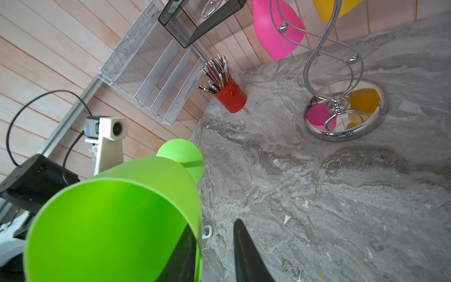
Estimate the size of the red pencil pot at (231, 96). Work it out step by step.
Physical size: about 10.5 cm
Edges: (224, 87), (242, 107)
Size in the image = sqrt((242 - 224)^2 + (107 - 87)^2) = 27 px
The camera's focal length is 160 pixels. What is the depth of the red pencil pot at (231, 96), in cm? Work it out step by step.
Distance = focal length * physical size / size in the image = 160 * 10.5 / 27 = 62.2 cm
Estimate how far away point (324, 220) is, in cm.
28.6
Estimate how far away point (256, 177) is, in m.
0.427
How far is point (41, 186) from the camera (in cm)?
21.2
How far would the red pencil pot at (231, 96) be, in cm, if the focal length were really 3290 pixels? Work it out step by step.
Distance = focal length * physical size / size in the image = 3290 * 10.5 / 27 = 1279.4 cm
